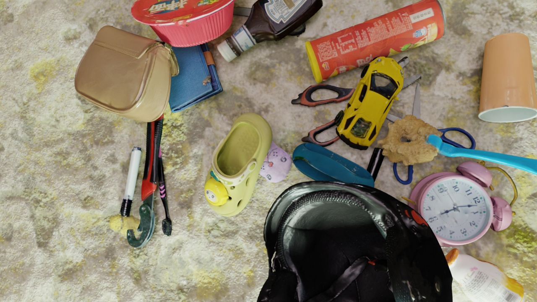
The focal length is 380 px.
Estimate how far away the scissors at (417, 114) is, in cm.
63.1
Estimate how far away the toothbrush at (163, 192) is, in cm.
70.4
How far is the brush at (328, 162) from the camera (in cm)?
61.3
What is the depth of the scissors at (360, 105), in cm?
65.7
